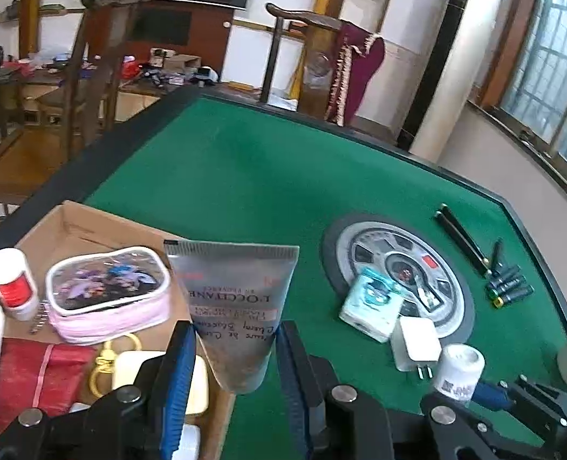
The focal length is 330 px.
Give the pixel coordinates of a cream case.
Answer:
(196, 382)

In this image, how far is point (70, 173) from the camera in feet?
1.17

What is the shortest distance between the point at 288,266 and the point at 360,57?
1.27m

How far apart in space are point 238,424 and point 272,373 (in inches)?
2.06

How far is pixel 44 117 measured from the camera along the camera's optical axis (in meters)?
1.22

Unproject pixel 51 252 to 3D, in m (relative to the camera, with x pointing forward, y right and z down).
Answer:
(0.259, -0.219, 0.020)

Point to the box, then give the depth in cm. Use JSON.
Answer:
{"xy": [65, 226], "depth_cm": 27.7}

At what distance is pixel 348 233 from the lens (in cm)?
42.4

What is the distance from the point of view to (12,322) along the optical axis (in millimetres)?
192

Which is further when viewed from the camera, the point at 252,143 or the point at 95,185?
the point at 252,143

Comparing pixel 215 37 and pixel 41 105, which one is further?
pixel 215 37

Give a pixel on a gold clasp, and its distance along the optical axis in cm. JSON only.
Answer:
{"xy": [110, 360], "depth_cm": 20.1}

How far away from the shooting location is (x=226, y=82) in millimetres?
2181

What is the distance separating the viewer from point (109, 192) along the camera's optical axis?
35.7 centimetres

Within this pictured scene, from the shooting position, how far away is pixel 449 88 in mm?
1702

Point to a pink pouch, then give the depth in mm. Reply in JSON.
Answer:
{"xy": [106, 290], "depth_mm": 215}

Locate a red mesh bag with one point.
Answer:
(42, 372)

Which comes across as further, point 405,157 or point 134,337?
point 405,157

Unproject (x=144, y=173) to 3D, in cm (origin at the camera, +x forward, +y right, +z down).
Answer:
(40.5, -18.0, -7.6)

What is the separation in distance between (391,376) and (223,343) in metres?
0.22

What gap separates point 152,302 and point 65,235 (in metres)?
0.14

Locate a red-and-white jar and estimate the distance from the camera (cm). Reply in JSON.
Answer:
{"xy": [11, 283], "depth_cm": 17.1}

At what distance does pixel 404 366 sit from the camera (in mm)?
278
